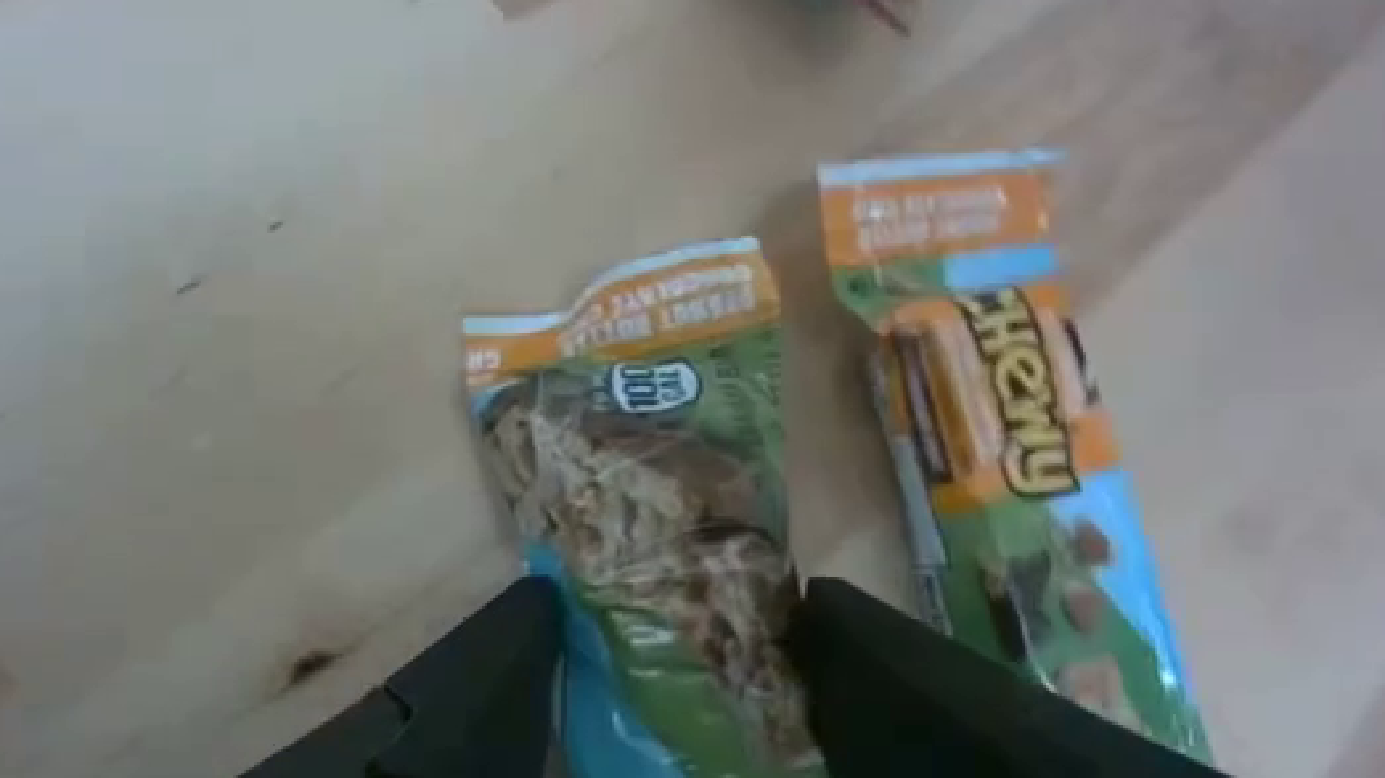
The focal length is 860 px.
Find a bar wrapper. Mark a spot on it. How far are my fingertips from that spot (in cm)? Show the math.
Where the fingertips would meet: at (679, 615), depth ≈ 10.9 cm
Bar wrapper: at (1036, 578), depth ≈ 11.6 cm
Forward = object depth − fingertip depth = 11.6 − 10.9 = 0.7 cm
Right of the fingertips ≈ 4.9 cm
Down from the fingertips ≈ -0.4 cm
Distance = √(forward² + right² + down²) = √(0.7² + 4.9² + (-0.4)²) = 5.0 cm
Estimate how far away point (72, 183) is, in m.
0.103
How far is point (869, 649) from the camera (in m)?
0.084
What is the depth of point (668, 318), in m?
0.111
